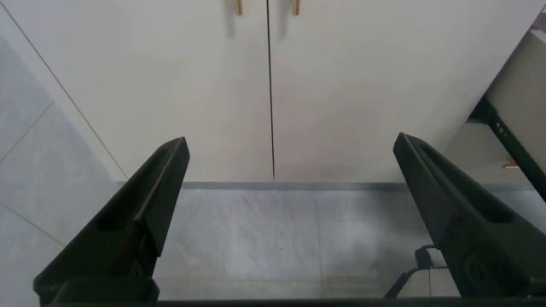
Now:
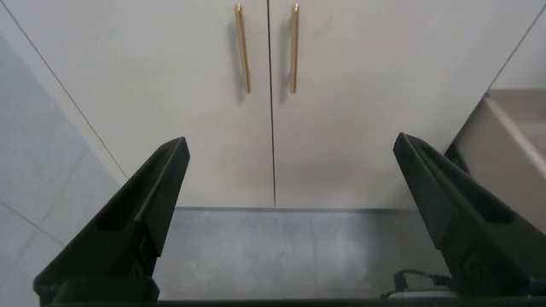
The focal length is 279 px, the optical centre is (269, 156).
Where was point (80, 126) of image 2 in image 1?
[39, 74]
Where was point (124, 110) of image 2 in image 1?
[88, 49]
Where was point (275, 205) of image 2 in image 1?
[274, 180]
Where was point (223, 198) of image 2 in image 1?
[214, 170]
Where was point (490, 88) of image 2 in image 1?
out of view
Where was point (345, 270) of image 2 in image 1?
[354, 252]
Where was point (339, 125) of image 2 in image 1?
[350, 69]
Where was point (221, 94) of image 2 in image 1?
[205, 24]
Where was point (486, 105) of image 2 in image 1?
[533, 36]
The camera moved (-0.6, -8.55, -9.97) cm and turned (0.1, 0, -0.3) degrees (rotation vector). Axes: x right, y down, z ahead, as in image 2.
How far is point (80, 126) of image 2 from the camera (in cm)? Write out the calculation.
Match in image 1: (39, 74)
Lens distortion: small
Without the rotation = (39, 74) rotated by (-0.1, 0, 0.3) degrees = (40, 73)
Shift in y = 73 - 126 = -53 px
Pixels from centre = 73 - 156 = -83 px
Depth = (focal length × move down - pixels from centre × move ahead) / shift = (279 × (-8.55) - (-83) × (-9.97)) / (-53) = (-2385.45 - 827.51) / (-53) = -3212.96 / (-53) = 60.6 cm
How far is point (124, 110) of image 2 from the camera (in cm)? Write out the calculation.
Match in image 1: (88, 49)
Lens distortion: small
Without the rotation = (88, 49) rotated by (-0.1, 0, 0.3) degrees = (89, 49)
Shift in y = 49 - 110 = -61 px
Pixels from centre = 49 - 156 = -107 px
Depth = (focal length × move down - pixels from centre × move ahead) / shift = (279 × (-8.55) - (-107) × (-9.97)) / (-61) = (-2385.45 - 1066.79) / (-61) = -3452.24 / (-61) = 56.6 cm
